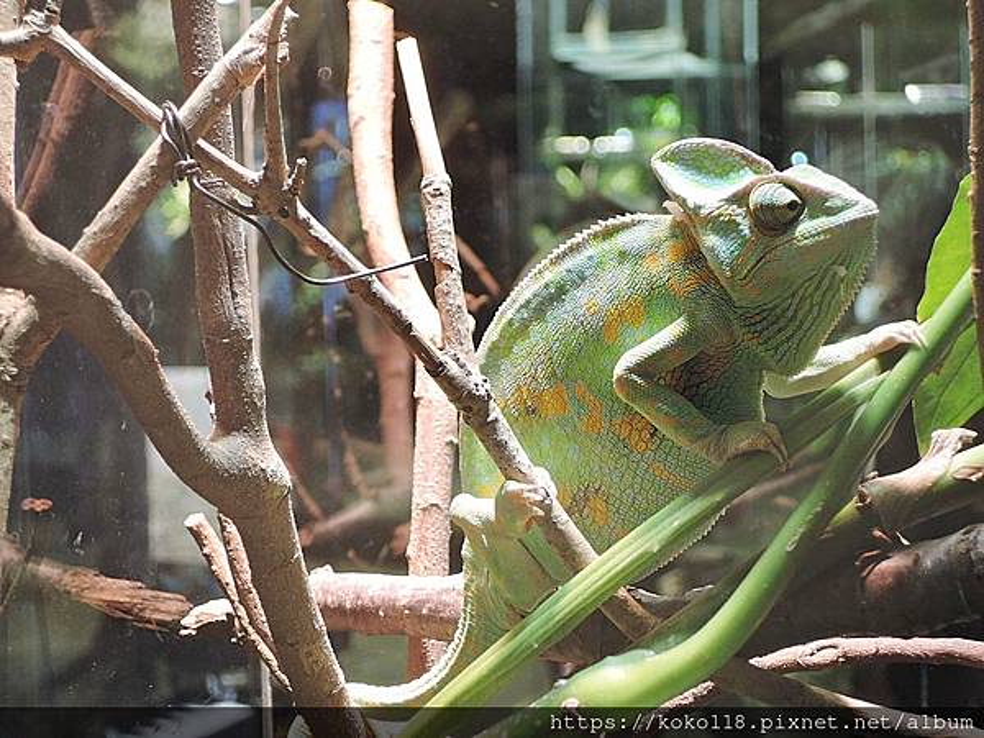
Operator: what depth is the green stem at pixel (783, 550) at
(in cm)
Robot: 56.4 cm
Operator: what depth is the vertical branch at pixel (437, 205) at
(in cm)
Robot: 66.7 cm
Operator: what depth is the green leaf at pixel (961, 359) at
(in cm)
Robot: 59.5 cm
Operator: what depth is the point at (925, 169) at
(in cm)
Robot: 64.9 cm
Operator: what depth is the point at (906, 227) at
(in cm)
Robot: 64.1 cm
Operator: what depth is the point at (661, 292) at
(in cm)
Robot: 60.0 cm
